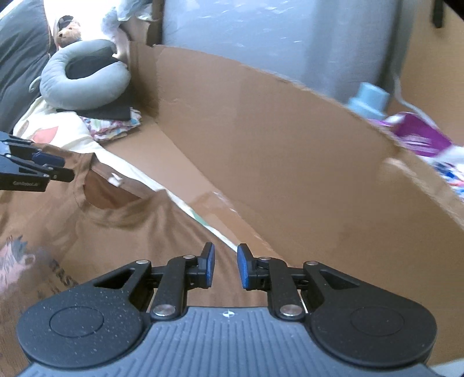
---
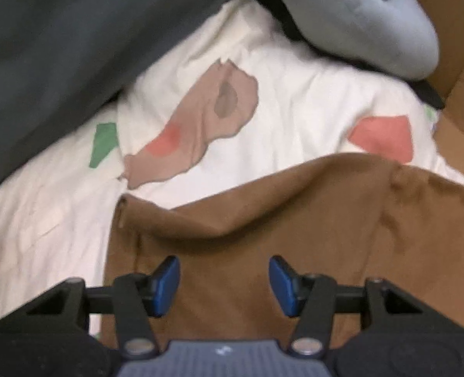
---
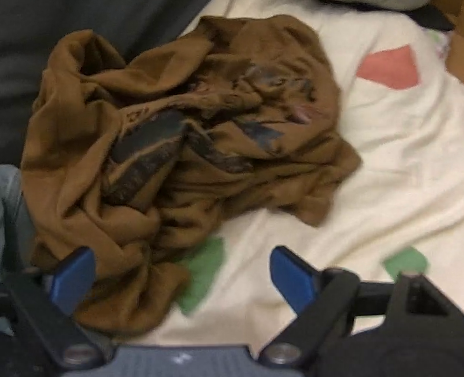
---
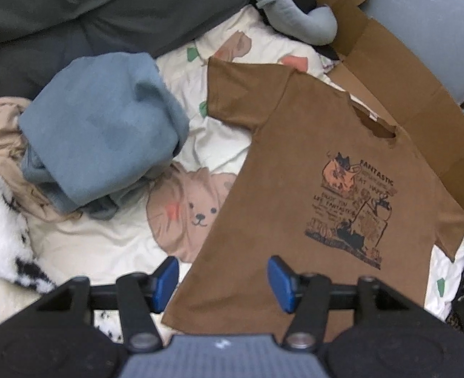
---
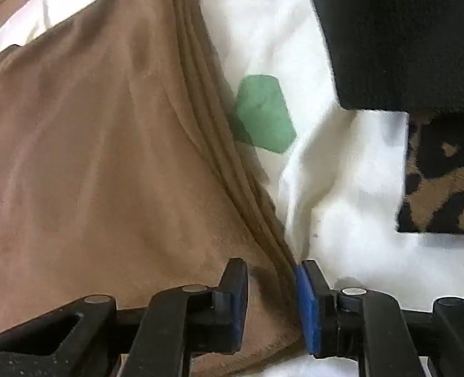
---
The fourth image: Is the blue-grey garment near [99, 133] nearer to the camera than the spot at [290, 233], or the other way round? the blue-grey garment near [99, 133]
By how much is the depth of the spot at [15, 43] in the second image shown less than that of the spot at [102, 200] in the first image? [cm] 13.9 centimetres
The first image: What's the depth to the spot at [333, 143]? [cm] 17.9 centimetres
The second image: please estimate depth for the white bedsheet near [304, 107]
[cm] 22.8 centimetres
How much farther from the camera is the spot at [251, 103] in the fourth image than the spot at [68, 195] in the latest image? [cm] 27.2 centimetres
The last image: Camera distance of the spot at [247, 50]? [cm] 24.8 centimetres
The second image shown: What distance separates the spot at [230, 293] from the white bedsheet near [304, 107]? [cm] 15.7 centimetres
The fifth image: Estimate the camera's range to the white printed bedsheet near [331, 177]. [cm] 18.9 centimetres
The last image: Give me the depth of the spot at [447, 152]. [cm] 14.9 centimetres
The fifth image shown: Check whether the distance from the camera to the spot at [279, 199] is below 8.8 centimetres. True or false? false
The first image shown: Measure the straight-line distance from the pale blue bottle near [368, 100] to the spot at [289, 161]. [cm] 14.0 centimetres
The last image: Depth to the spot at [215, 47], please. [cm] 26.6 centimetres
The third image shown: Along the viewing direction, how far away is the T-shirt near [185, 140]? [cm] 21.1 centimetres
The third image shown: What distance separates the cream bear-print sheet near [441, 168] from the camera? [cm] 29.5 centimetres
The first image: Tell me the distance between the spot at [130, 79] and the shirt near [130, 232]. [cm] 47.1 centimetres
